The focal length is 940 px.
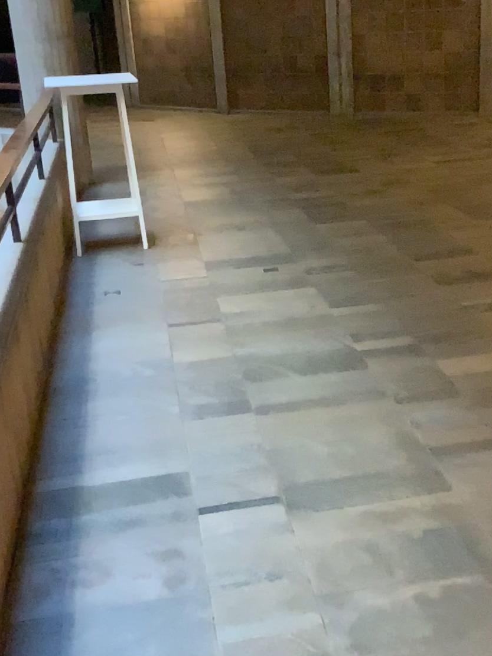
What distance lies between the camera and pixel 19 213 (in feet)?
16.5

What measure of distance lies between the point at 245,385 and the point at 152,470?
80 cm

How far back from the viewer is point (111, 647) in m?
2.68

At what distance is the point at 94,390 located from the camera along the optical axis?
14.3 ft

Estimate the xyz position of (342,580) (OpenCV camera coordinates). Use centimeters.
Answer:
(29, 77, 288)

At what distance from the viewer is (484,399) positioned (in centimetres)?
396

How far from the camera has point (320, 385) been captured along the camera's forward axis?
4224 mm

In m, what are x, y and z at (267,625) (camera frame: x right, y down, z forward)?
(0.06, 0.84, 2.72)

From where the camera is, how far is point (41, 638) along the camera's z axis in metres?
2.73

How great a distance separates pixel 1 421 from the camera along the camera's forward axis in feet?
10.5

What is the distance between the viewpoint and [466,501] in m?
3.24

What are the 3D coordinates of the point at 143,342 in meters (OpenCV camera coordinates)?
(-0.52, 0.07, 4.87)

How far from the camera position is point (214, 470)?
11.8 feet
